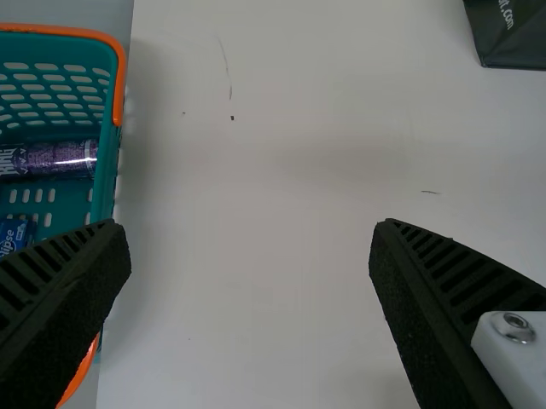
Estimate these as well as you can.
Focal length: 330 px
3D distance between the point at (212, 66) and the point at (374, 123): 21.9 centimeters
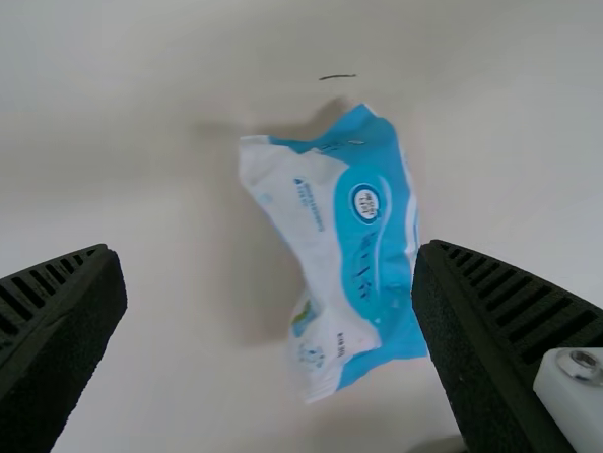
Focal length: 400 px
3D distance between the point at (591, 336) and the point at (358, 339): 11.9 centimeters
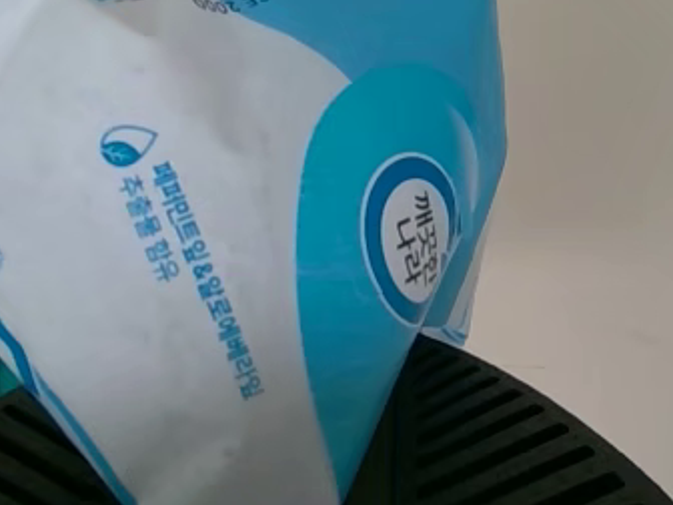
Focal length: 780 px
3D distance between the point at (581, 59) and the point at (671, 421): 16.6 centimeters
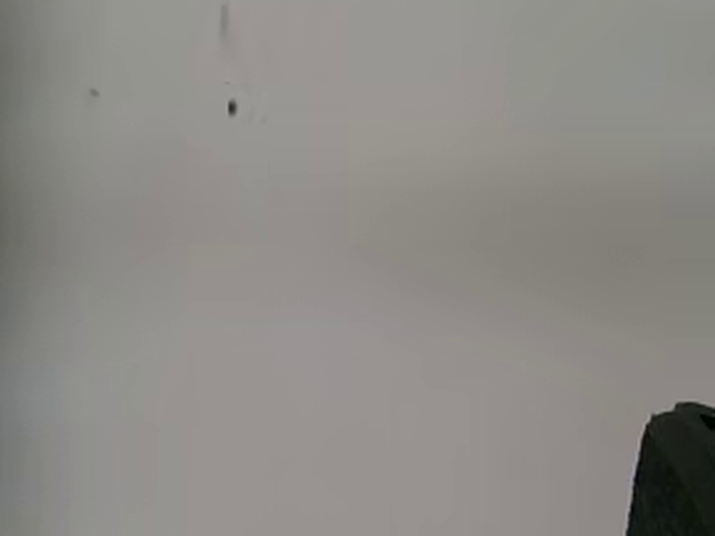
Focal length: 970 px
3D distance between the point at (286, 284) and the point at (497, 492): 11.5 centimeters
